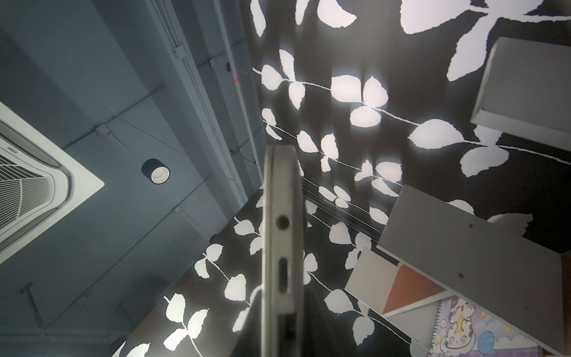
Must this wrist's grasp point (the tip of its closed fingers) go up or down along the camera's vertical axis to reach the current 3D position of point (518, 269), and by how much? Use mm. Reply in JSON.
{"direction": "down", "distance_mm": 74}

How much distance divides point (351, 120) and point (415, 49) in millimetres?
211

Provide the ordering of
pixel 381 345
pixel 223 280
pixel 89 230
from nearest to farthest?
pixel 381 345, pixel 223 280, pixel 89 230

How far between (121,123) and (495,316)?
271.4 cm

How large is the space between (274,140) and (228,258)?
1.722 ft

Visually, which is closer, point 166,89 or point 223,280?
point 223,280

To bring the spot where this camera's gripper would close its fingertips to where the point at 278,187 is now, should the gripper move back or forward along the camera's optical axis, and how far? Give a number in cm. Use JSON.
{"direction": "back", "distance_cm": 2.9}

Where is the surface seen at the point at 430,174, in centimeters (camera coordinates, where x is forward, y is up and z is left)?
(53.2, 2.3, -39.4)

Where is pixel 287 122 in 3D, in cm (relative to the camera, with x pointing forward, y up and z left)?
(74.8, 21.4, -1.7)

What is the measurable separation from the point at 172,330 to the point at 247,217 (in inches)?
19.17

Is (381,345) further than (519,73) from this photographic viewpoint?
Yes

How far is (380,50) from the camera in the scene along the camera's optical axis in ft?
1.361

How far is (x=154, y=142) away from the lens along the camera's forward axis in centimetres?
234.1

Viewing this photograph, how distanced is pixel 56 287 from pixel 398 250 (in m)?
3.257

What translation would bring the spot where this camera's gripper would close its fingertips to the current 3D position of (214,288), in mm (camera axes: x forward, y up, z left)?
(718, -346, 279)

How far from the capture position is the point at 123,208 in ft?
7.699

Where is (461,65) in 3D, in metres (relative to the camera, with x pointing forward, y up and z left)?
(0.357, 0.197, -0.320)

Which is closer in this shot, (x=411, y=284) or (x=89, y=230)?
(x=411, y=284)

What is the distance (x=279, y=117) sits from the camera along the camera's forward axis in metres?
0.762

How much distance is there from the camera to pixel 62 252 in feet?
6.657

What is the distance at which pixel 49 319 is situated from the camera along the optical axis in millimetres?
2165

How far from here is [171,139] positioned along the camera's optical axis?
248.1cm

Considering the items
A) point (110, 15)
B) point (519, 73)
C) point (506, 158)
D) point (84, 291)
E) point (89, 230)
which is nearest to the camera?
point (519, 73)

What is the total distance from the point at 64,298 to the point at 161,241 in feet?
3.398

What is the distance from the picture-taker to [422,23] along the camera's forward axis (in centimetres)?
35.0

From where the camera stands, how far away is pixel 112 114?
1.951m

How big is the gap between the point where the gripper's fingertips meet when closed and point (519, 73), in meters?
0.253
